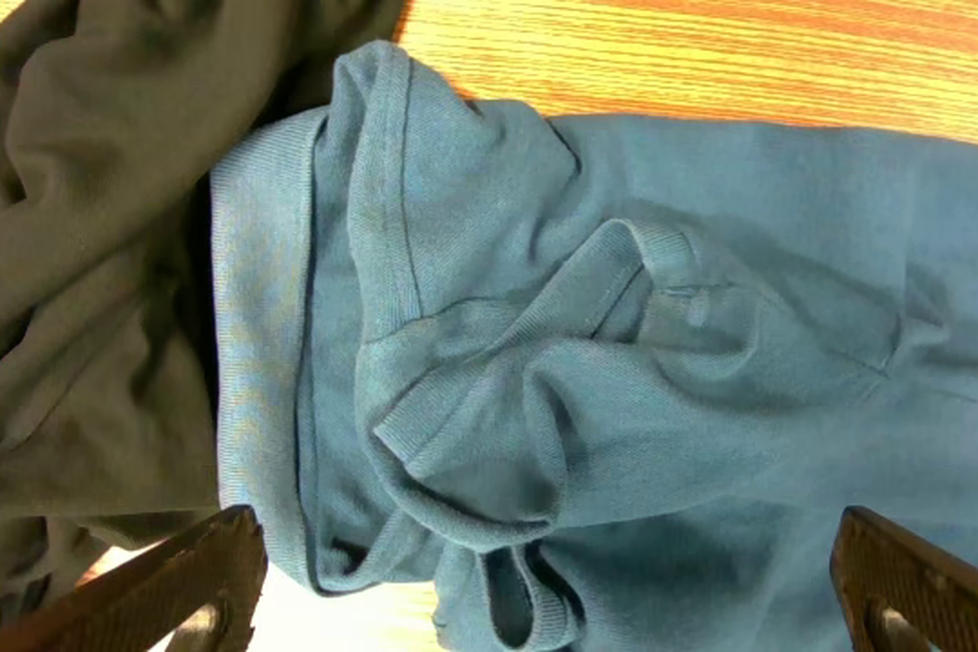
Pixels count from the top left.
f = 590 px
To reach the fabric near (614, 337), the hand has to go right.
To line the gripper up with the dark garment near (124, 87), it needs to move 150 mm to the left.
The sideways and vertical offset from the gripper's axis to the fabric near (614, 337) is 25 mm to the right and 38 mm down.
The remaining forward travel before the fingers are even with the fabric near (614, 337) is 144 mm.
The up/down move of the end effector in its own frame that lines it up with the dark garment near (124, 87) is 58 mm up.
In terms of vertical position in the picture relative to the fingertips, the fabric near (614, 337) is further up.
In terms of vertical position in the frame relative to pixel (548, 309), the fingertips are further down.
